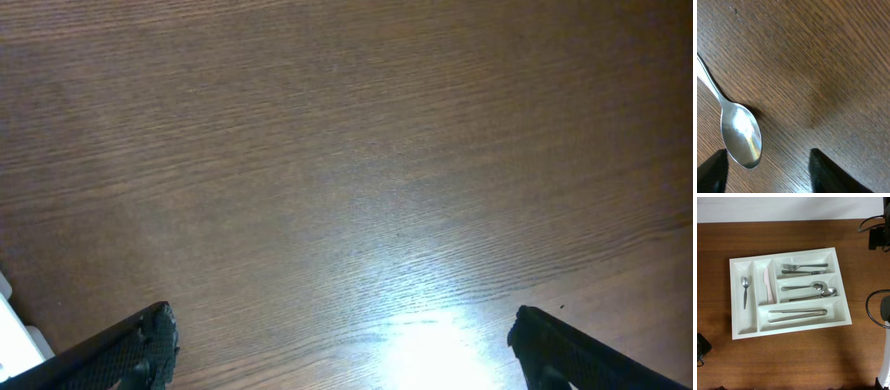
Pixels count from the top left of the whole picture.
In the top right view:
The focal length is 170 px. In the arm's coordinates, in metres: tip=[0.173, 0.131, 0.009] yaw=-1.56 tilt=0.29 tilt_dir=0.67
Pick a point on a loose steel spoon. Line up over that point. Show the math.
Loose steel spoon: pixel (741, 136)
Where the gripper would land: (774, 140)
Gap right in the image: about -0.022 m
Gap up in the image: about 0.001 m
Image right, in the arm's axes = (cos(yaw), sin(yaw)) = (cos(-1.56), sin(-1.56)) = (0.011, -1.000)
Image up, in the arm's axes = (-sin(yaw), cos(yaw)) = (1.000, 0.011)
Move = gap right * image right + gap up * image up = -0.022 * (0.011, -1.000) + 0.001 * (1.000, 0.011) = (0.001, 0.022) m
Goal = tip + move = (0.173, 0.131) + (0.001, 0.022) = (0.174, 0.153) m
Distance to move = sqrt(0.001^2 + 0.022^2) = 0.022 m
Lined up before moving (within 0.02 m)? 0.022 >= 0.02, so no
